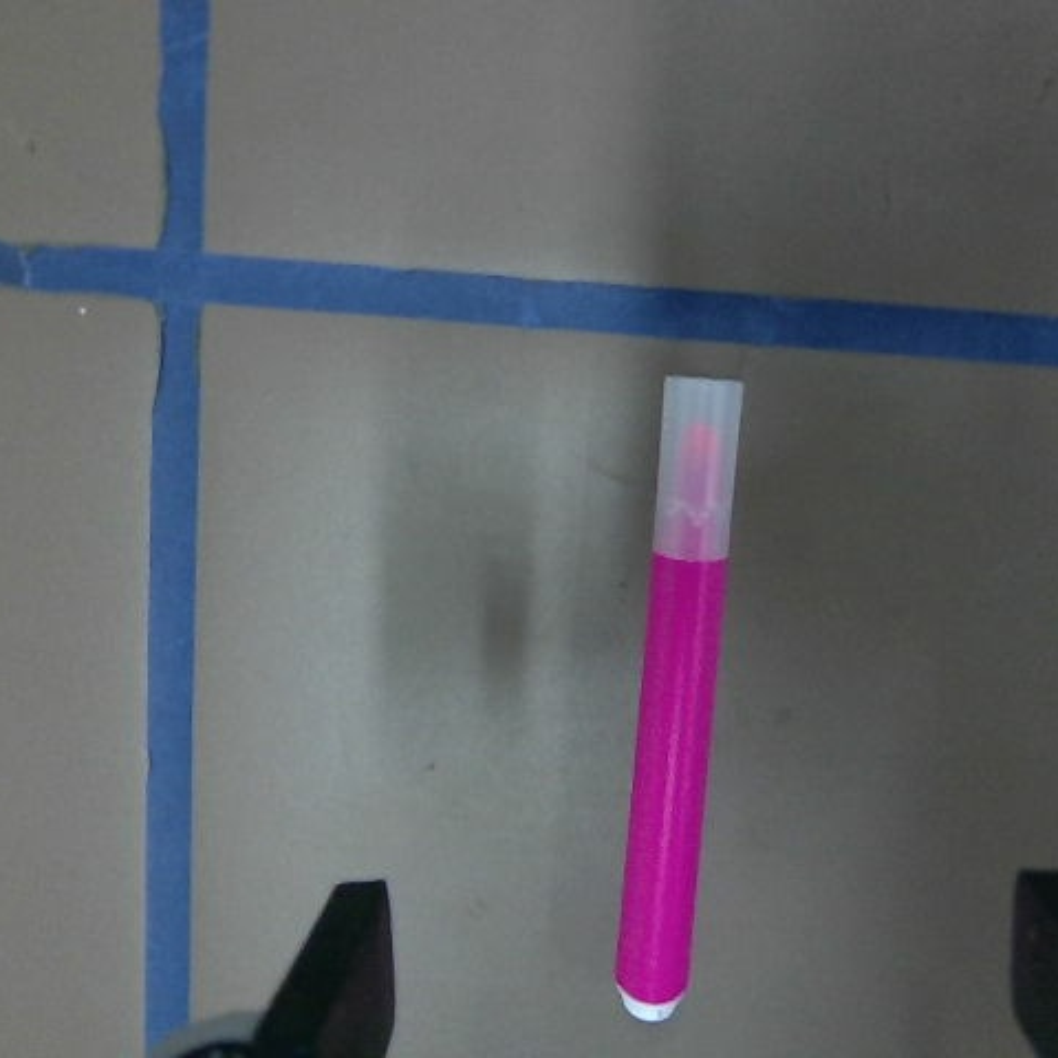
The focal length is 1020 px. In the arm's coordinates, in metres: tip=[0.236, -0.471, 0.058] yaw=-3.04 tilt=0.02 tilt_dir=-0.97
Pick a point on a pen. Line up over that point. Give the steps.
Pen: pixel (679, 792)
Spot straight below the gripper: (681, 789)
Gap right in the picture ≈ 0.000 m
Gap up in the picture ≈ 0.000 m
Picture right, in the arm's axes = (cos(yaw), sin(yaw)) = (cos(-3.04), sin(-3.04)) = (-0.995, -0.101)
Picture up, in the arm's axes = (-sin(yaw), cos(yaw)) = (0.101, -0.995)
Move = gap right · picture right + gap up · picture up = 0.000 · (-0.995, -0.101) + 0.000 · (0.101, -0.995) = (0.000, 0.000) m
Goal = tip + move = (0.236, -0.471) + (0.000, 0.000) = (0.236, -0.471) m
Distance to move = √(0.000² + 0.000²) = 0.000 m
Already lined up (within 0.02 m)? 0.000 < 0.02, so yes
